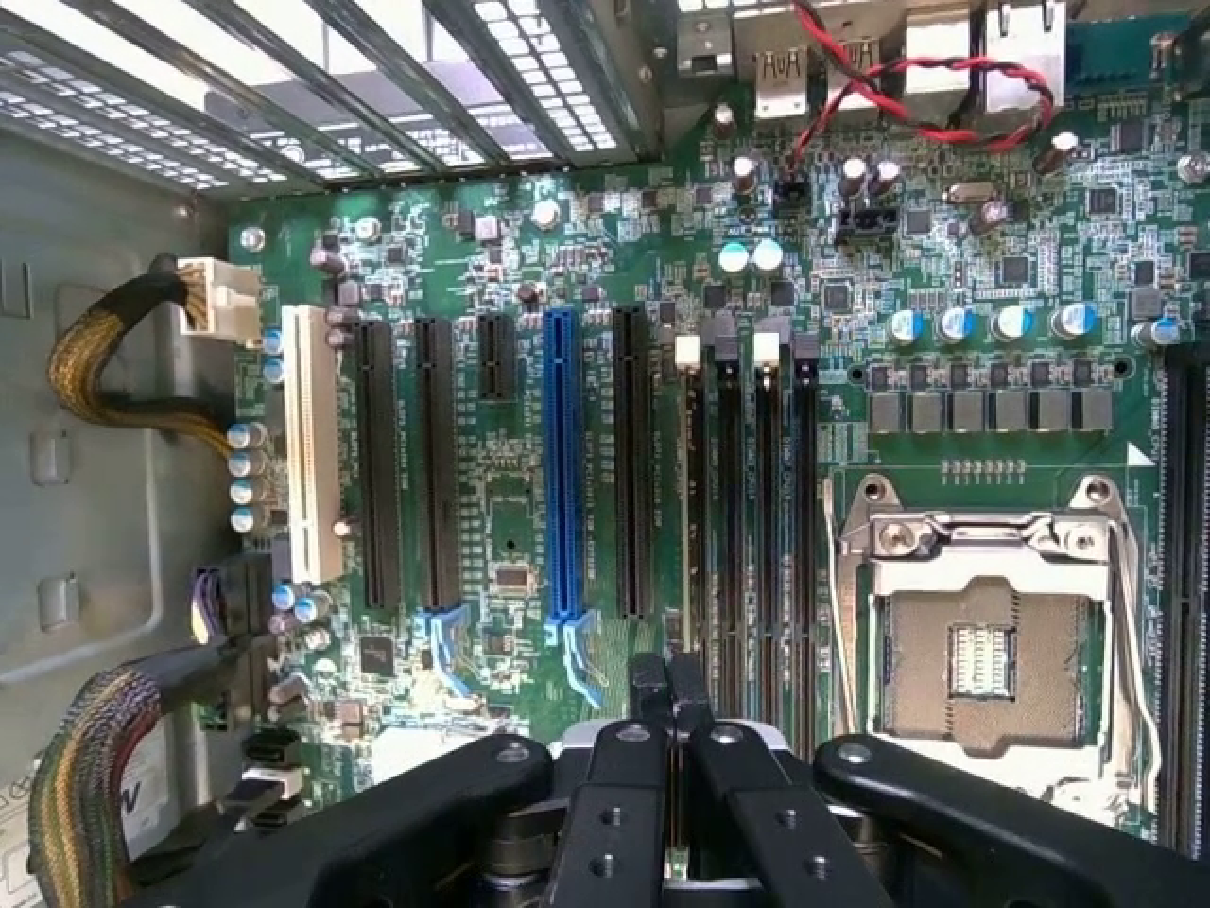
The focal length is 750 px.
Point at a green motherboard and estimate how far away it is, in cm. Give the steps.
Pixel: (813, 434)
Opposite edges: (339, 454), (1163, 454)
Size in pixels = 1163 - 339 = 824 px
True size: about 23.6 cm
Depth = focal length * true size / size in pixels = 750 * 23.6 / 824 = 21.5 cm
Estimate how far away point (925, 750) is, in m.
0.20
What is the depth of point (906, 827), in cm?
9.5
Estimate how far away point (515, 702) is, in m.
0.23
